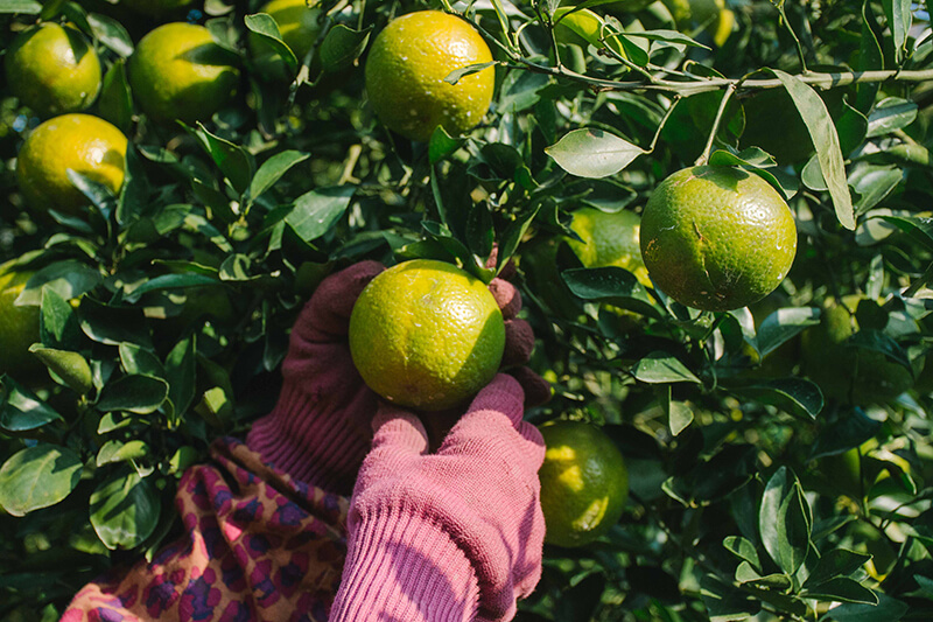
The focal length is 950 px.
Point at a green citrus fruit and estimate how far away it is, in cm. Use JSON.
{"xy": [426, 335], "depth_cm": 43.2}
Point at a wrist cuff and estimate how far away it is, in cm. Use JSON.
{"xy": [404, 572], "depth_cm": 39.0}
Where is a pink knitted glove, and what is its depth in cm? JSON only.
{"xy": [339, 392], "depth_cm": 50.0}
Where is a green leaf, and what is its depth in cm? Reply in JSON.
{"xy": [822, 144], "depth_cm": 39.2}
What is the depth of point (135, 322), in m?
0.513
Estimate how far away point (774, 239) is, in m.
0.401
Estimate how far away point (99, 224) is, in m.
0.540
